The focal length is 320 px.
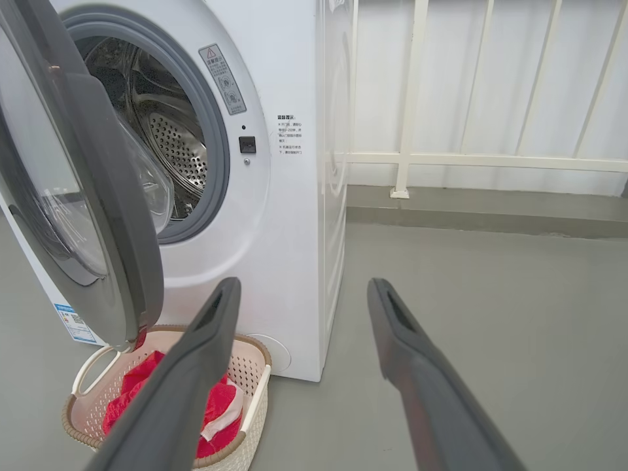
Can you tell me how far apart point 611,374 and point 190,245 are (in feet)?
2.851

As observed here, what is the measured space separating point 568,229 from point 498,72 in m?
0.597

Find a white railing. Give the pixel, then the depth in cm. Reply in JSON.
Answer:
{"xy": [530, 160], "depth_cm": 123.1}

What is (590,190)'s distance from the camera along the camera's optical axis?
1.286 metres

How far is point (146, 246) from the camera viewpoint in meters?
0.259

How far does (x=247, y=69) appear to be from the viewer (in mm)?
390

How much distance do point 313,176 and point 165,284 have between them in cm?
34.6

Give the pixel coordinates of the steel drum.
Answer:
(169, 136)

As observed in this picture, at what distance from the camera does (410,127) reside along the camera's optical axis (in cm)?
124.2

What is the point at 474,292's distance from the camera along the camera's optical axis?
91.3 centimetres

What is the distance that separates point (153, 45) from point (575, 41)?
1332mm

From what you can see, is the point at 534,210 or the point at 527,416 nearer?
the point at 527,416

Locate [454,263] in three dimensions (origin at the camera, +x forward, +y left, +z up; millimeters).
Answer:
(1048, -445, -93)

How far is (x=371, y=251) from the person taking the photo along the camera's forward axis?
1134mm

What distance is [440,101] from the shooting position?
1233mm

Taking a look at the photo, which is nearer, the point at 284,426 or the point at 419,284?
the point at 284,426

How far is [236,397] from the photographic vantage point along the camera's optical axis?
20.91 inches

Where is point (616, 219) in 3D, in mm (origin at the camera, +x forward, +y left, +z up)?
(1128, -1024, 54)

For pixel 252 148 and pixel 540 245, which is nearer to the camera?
pixel 252 148
